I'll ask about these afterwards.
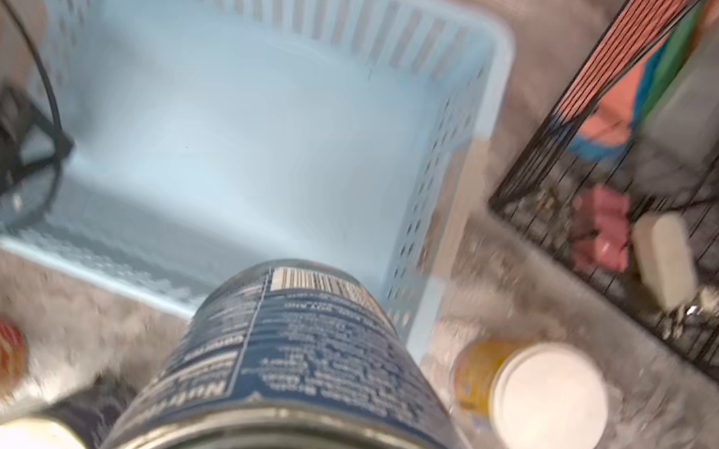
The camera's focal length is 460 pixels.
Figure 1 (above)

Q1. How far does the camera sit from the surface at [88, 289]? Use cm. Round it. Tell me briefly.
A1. The depth of the surface at [88, 289] is 31 centimetres.

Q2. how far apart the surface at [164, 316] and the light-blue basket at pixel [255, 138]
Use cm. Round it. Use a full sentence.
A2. The Euclidean distance from the surface at [164, 316] to the light-blue basket at pixel [255, 138] measures 14 centimetres.

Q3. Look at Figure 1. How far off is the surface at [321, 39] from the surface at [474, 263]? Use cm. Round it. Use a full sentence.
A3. The Euclidean distance from the surface at [474, 263] to the surface at [321, 39] measures 20 centimetres.

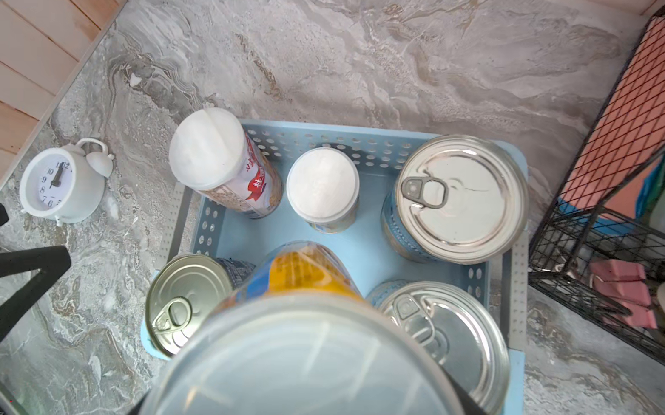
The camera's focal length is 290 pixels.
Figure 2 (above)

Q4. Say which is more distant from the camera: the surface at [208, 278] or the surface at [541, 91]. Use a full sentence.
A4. Of the two, the surface at [208, 278] and the surface at [541, 91], the farther is the surface at [541, 91].

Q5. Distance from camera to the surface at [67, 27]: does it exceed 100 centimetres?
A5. no

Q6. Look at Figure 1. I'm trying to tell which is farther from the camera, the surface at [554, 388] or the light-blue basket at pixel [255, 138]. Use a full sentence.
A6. For the surface at [554, 388] versus the light-blue basket at pixel [255, 138], the deeper object is the light-blue basket at pixel [255, 138].

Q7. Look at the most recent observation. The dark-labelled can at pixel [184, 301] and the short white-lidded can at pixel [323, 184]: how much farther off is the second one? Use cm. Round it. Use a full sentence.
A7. Along the optical axis, the short white-lidded can at pixel [323, 184] is offset behind the dark-labelled can at pixel [184, 301] by 4 centimetres.

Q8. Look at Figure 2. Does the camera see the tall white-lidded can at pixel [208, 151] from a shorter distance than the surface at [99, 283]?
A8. yes

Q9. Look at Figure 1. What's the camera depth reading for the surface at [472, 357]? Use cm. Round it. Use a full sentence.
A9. Measured from the camera, the surface at [472, 357] is 33 centimetres away.

